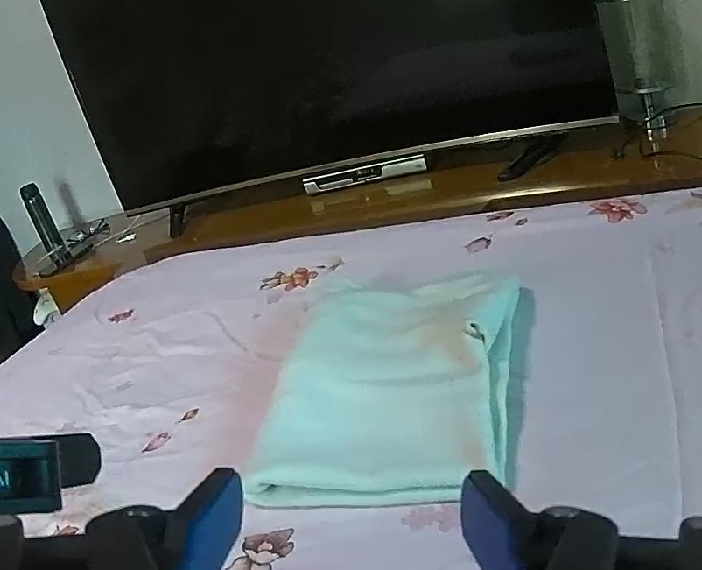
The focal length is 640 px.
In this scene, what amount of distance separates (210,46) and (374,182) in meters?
0.459

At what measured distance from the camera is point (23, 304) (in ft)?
7.182

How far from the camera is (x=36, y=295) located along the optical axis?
2.210 metres

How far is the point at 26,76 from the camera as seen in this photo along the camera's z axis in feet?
6.044

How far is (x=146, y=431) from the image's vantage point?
1.886 ft

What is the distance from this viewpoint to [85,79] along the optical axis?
4.782ft

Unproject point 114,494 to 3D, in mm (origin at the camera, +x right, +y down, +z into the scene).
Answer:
(-197, 171, 496)

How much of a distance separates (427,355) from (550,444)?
121mm

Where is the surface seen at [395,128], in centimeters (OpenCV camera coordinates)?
(8.7, -31.3, 127.3)

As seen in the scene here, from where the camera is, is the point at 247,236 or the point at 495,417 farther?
the point at 247,236

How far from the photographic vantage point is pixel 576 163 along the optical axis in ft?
3.687

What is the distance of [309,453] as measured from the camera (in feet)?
1.418

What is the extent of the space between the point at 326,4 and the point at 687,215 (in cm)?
82.5

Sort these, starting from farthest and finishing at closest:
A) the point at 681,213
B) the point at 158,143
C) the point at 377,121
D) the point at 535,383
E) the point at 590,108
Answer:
1. the point at 158,143
2. the point at 377,121
3. the point at 590,108
4. the point at 681,213
5. the point at 535,383

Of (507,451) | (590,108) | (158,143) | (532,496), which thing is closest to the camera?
(532,496)

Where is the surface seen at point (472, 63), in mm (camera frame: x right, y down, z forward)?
(224, -414, 1151)

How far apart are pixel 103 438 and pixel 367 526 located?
0.310 m

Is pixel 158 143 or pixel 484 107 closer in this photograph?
pixel 484 107

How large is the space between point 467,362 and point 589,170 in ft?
2.416

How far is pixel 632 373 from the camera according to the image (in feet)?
1.460

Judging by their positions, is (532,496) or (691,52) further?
(691,52)

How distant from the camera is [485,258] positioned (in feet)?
2.283

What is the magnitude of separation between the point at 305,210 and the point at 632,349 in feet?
3.182
